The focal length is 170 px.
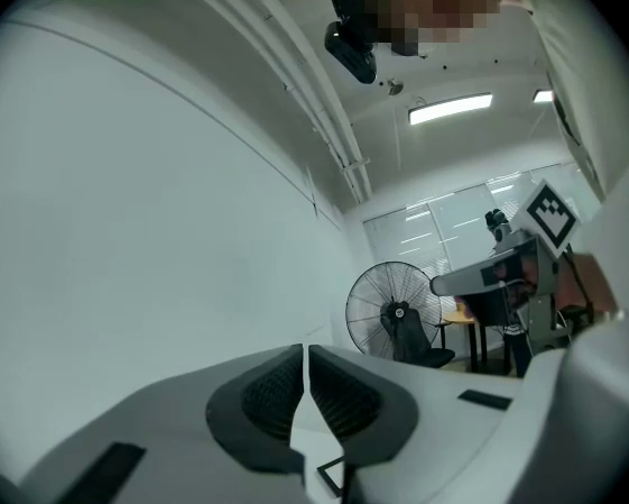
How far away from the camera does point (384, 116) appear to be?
198.2cm

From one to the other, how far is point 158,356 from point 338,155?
194.9cm

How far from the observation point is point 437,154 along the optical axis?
2209mm

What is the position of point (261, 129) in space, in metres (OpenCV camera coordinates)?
(-0.363, -0.876, 1.029)

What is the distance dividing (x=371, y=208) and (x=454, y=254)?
54.70 inches

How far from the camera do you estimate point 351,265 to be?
2.29 meters

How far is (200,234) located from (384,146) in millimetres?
3116

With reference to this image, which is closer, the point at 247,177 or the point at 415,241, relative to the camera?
the point at 247,177

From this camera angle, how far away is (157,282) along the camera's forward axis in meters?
0.30

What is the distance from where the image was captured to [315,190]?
1752 millimetres

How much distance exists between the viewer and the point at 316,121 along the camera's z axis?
3.985 feet

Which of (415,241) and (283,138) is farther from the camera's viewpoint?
(415,241)

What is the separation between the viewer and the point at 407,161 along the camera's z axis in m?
2.39

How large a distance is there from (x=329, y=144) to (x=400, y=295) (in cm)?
146.3

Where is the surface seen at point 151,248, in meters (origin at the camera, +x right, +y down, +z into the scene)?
(-0.390, -0.012, 0.308)

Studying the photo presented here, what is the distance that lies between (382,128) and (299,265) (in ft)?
8.41

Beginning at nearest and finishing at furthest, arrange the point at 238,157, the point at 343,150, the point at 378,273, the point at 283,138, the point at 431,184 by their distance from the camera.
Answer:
the point at 238,157 < the point at 378,273 < the point at 283,138 < the point at 343,150 < the point at 431,184

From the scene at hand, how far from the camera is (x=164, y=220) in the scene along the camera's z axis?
352 mm

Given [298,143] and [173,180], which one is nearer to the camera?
[173,180]

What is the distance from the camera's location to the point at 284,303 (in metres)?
0.75

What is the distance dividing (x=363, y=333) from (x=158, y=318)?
124.5 cm

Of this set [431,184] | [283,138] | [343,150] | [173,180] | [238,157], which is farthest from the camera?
[431,184]

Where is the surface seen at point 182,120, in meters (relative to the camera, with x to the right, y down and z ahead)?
(-0.479, -0.496, 0.433)
